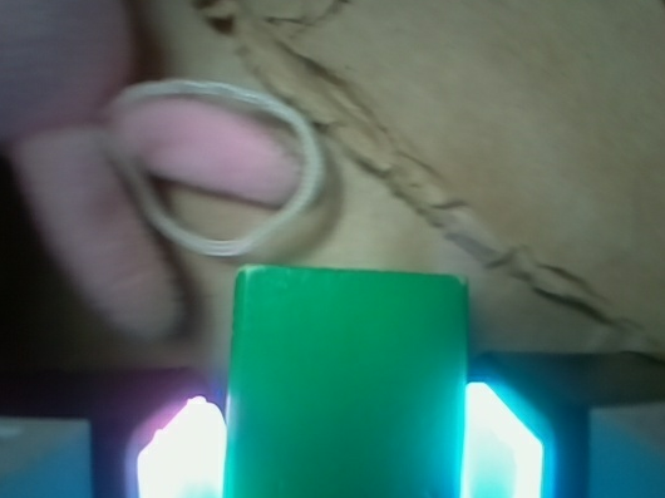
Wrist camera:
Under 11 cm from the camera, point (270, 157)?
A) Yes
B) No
A) Yes
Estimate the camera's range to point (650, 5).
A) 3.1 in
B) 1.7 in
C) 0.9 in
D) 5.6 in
A) 3.1 in
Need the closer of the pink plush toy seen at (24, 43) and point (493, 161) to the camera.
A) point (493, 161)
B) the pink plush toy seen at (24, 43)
B) the pink plush toy seen at (24, 43)
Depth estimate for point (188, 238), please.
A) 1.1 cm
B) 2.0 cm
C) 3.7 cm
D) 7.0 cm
D) 7.0 cm
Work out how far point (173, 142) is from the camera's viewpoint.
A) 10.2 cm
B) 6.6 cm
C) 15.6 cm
B) 6.6 cm
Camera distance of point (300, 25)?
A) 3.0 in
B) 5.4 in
A) 3.0 in
